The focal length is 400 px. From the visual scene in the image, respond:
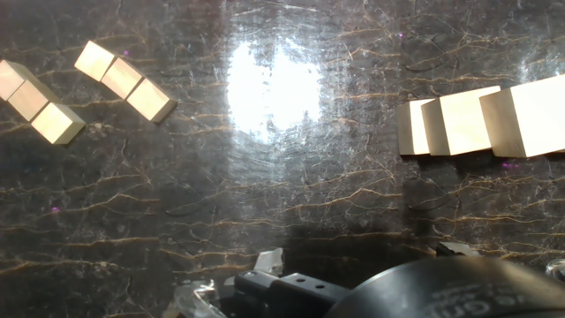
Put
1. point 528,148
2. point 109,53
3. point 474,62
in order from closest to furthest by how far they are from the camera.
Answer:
point 528,148 < point 109,53 < point 474,62

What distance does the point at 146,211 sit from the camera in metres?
0.426

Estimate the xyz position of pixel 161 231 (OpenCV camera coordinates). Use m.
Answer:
(-0.135, 0.075, 0.427)

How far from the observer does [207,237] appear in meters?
0.427

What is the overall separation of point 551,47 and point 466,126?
18.5cm

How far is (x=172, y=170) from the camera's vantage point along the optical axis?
0.425 metres

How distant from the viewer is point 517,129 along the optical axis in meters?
0.281

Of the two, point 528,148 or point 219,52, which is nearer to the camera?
point 528,148

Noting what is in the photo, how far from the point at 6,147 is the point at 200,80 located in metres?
0.218

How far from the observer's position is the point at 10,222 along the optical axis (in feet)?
1.402

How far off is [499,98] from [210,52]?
0.277 meters

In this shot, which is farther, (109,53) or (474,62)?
(474,62)

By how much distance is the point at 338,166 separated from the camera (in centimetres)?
42.4

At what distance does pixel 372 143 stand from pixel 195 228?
0.683 ft

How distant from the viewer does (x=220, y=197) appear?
426 millimetres

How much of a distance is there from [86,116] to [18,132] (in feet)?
0.245

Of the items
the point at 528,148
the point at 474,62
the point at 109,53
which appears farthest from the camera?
the point at 474,62

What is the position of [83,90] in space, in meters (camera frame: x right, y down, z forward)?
(-0.216, -0.075, 0.423)

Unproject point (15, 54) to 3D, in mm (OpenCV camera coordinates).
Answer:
(-288, -113, 423)

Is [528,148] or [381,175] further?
[381,175]

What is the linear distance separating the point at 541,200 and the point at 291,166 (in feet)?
0.873

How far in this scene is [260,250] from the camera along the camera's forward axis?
1.400 feet

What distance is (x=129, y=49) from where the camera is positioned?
42.2cm
